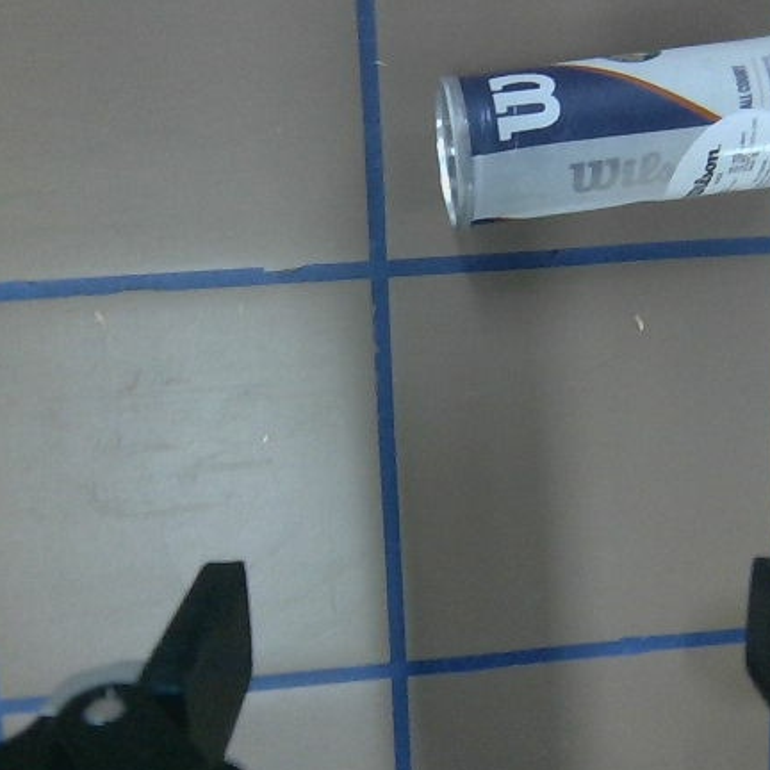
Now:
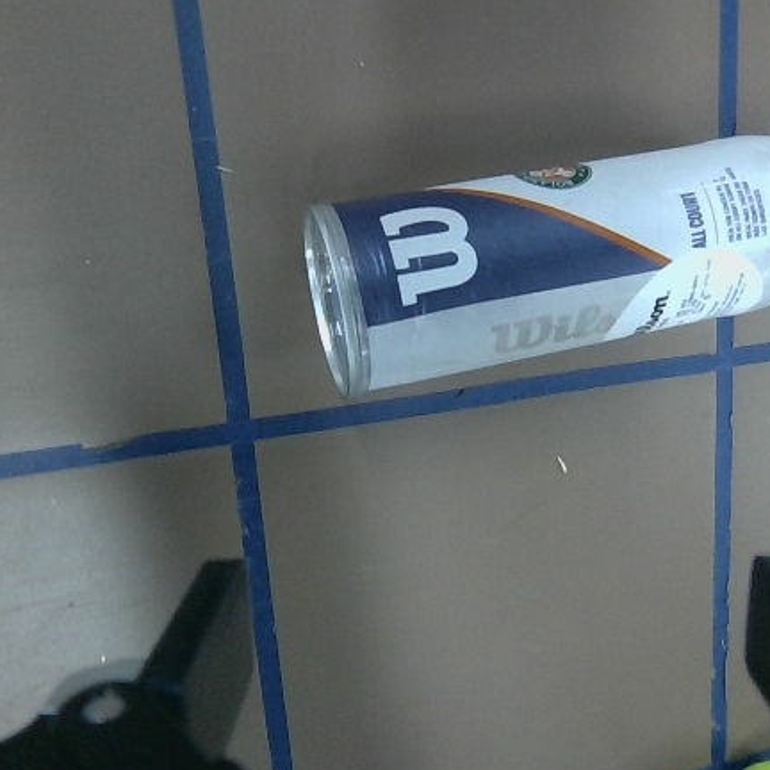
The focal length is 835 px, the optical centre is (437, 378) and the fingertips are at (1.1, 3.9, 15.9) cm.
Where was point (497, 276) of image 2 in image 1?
[575, 122]
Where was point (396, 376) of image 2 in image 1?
[495, 207]
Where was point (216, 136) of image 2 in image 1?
[377, 39]
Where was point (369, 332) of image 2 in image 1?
[474, 161]
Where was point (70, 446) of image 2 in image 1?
[256, 268]
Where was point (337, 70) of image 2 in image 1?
out of view
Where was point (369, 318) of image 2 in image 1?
[475, 151]
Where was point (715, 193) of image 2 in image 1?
[763, 66]
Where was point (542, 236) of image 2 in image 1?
[615, 94]
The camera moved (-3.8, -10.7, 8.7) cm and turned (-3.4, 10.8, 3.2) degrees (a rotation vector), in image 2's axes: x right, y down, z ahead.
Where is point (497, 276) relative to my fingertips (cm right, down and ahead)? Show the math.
Match in image 1: (575, 122)
Lens distortion: small
Corrected for the turn = (575, 122) rotated by (3.4, -10.8, -3.2) degrees = (402, 67)
Disparity in y = 67 - 276 = -209 px
Pixels from centre = 67 - 378 = -311 px
Depth = (focal length * move down - pixels from centre * move ahead) / disparity = (835 * (-10.7) - (-311) * 8.7) / (-209) = (-8934.5 - (-2705.7)) / (-209) = -6228.8 / (-209) = 29.8 cm
Right of the camera = (x - centre x) * depth / focal length = (497 - 437) * 29.8 / 835 = 2.1 cm
Down from the camera = (y - centre y) * depth / focal length = (276 - 378) * 29.8 / 835 = -3.6 cm
From the fingertips = (right, down, depth) - fingertips = (2.1, -3.6, 29.8) - (1.1, 3.9, 15.9) = (1.0, -7.5, 13.9) cm
Between the fingers? no
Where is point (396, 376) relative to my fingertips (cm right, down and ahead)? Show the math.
Match in image 1: (495, 207)
Lens distortion: small
Corrected for the turn = (495, 207) rotated by (3.4, -10.8, -3.2) degrees = (325, 155)
Disparity in y = 155 - 376 = -221 px
Pixels from centre = 155 - 378 = -223 px
Depth = (focal length * move down - pixels from centre * move ahead) / disparity = (835 * (-10.7) - (-223) * 8.7) / (-221) = (-8934.5 - (-1940.1)) / (-221) = -6994.4 / (-221) = 31.6 cm
Right of the camera = (x - centre x) * depth / focal length = (396 - 437) * 31.6 / 835 = -1.6 cm
Down from the camera = (y - centre y) * depth / focal length = (376 - 378) * 31.6 / 835 = -0.1 cm
From the fingertips = (right, down, depth) - fingertips = (-1.6, -0.1, 31.6) - (1.1, 3.9, 15.9) = (-2.7, -4.0, 15.7) cm
Between the fingers? no
